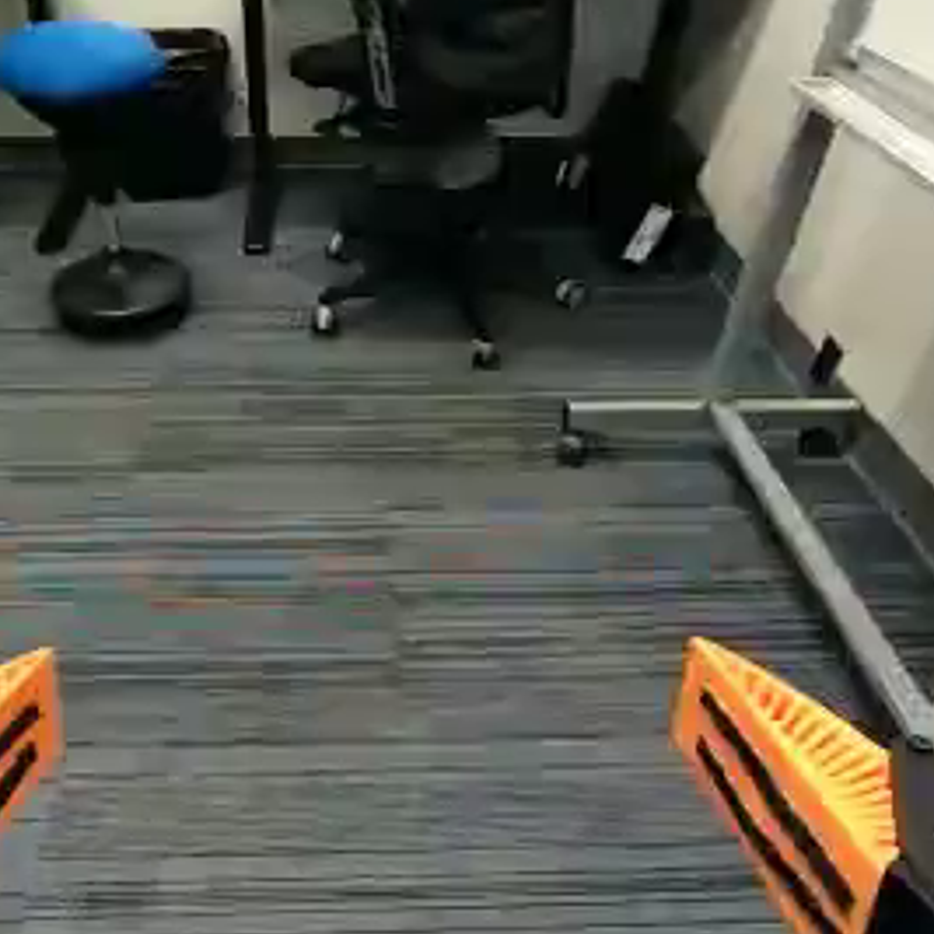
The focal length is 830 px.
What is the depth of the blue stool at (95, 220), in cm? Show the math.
True size ≈ 60.2 cm
Edge pixels: (74, 22), (108, 335)
Size in the image = √((108 - 74)² + (335 - 22)²) = 315 px
Depth = focal length · true size / size in the image = 830 · 60.2 / 315 = 158.6 cm
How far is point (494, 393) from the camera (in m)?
1.721
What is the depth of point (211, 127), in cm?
239.1
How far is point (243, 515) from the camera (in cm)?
143.0
